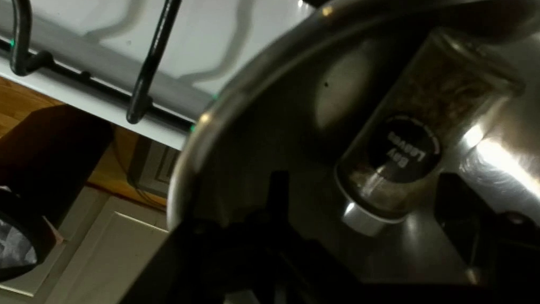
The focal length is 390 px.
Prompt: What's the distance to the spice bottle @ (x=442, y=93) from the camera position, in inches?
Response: 5.7 in

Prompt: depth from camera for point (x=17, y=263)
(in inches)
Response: 46.4 in

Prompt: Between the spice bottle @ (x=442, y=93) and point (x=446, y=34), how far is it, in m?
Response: 0.022 m

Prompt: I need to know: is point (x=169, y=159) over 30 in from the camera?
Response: yes

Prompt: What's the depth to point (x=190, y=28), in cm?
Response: 23.8 cm

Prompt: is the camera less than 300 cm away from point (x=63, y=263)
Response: yes

